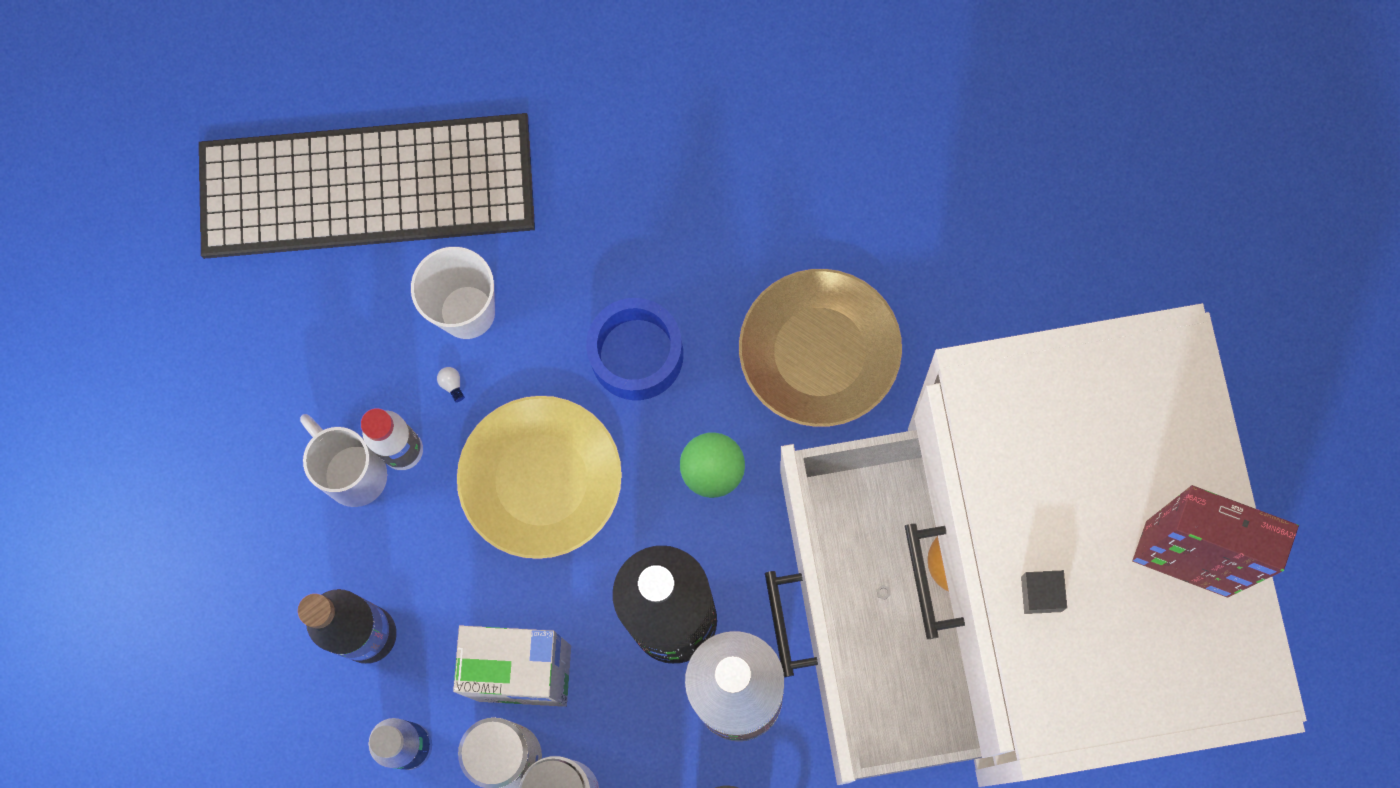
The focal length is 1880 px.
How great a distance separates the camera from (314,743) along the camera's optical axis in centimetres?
190.1

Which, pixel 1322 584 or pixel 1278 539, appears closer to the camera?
pixel 1278 539

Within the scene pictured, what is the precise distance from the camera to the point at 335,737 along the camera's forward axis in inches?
74.84

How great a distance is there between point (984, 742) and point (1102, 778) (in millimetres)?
264

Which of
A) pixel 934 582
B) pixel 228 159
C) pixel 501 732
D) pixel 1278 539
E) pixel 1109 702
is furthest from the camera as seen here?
pixel 228 159

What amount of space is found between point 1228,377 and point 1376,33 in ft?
1.38

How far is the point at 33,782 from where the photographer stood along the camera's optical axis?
1.90 m

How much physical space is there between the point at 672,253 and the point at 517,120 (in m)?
0.22

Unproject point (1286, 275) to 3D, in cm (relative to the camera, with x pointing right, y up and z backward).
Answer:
(61.5, 12.4, -197.0)

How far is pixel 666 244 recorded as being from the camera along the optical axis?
78.84 inches

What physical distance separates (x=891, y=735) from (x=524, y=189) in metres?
0.69

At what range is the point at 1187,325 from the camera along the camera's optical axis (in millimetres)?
1614

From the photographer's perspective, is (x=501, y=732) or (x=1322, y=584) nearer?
(x=501, y=732)

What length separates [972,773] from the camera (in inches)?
73.62

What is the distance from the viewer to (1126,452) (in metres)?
1.59

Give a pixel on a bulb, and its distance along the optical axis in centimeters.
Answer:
[450, 382], 195.6 centimeters

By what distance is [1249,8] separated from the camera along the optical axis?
6.683 ft

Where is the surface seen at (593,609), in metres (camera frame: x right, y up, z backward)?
(-0.109, -0.220, -1.920)
